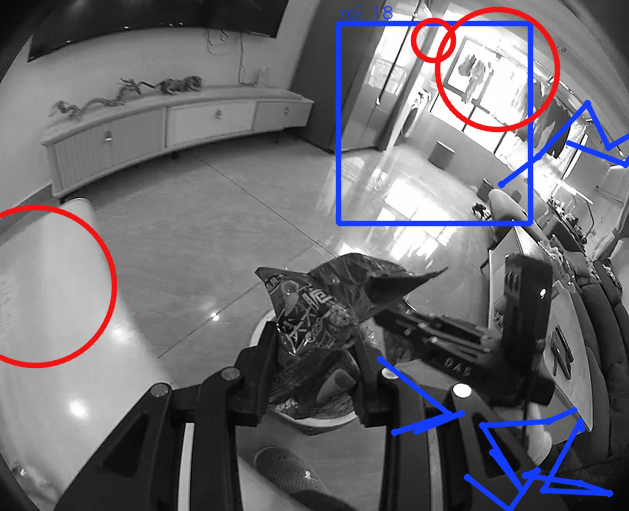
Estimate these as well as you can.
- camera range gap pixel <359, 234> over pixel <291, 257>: 0.245 metres
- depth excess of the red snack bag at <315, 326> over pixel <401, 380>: 0.026 metres
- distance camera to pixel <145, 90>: 0.764 metres
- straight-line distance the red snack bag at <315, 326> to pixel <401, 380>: 0.042 metres
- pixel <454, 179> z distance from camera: 3.039 metres
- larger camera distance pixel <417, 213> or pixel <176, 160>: Pixel <417, 213>
